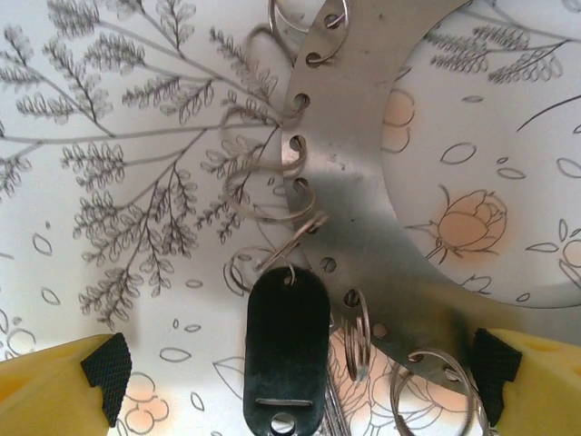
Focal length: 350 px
Measure how far the black tag @ 287,350 and the spot at 211,74 are from each other. I need it in millimeters. Answer in JSON.
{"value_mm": 79}
Estimate the camera's range to the spot at 366,293. I need it in millimeters. Answer in JSON.
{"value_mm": 98}
How far does the spot at 541,412 sit from the spot at 403,377? I need it in millimeters. Answer in JSON.
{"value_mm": 35}
please estimate depth for the spot at 83,202
I need it in millimeters. Answer in JSON.
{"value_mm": 101}
